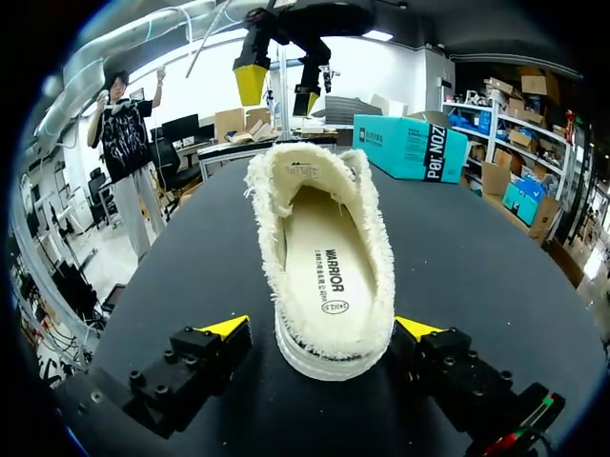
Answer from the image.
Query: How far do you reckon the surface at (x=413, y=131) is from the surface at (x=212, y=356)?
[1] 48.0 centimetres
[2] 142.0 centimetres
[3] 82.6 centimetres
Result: [1]
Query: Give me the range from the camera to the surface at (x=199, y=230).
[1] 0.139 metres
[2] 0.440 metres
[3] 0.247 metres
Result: [3]
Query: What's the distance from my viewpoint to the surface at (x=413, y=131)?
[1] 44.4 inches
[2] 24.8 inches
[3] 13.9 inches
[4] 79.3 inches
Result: [3]
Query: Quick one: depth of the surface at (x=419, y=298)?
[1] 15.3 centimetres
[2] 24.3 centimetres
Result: [1]
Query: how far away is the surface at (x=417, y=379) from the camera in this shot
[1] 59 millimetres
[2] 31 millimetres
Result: [1]
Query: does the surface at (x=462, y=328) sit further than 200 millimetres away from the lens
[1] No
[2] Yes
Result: [1]
